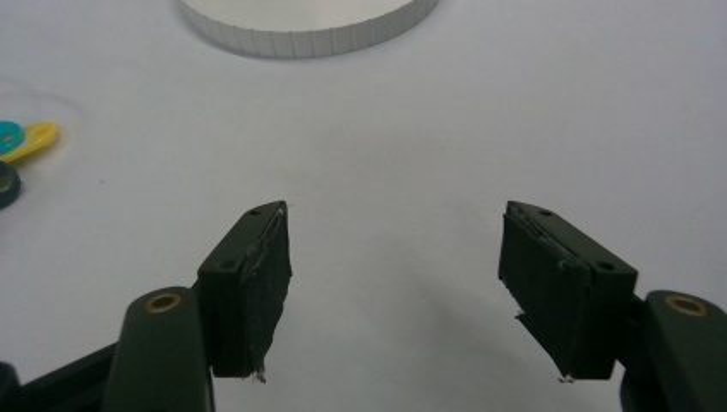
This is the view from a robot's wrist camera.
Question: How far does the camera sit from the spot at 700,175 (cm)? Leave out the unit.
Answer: 15.1

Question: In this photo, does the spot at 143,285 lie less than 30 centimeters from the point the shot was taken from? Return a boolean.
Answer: True

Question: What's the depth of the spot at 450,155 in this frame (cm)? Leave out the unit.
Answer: 16.1

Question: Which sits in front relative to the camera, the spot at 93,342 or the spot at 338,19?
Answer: spot at 93,342

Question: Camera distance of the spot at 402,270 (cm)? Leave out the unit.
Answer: 13.5

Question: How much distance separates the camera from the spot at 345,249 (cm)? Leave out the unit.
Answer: 14.0

